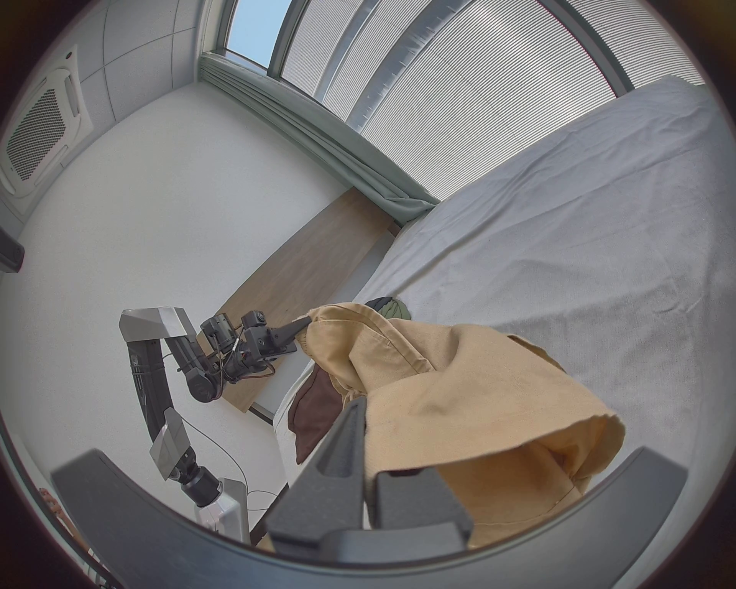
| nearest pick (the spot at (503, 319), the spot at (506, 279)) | The spot at (503, 319) |
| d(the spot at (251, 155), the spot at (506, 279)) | 159.2 cm |
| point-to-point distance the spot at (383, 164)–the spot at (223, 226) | 100.7 cm |
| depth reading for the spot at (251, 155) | 107.3 cm |
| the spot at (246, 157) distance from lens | 105.2 cm |
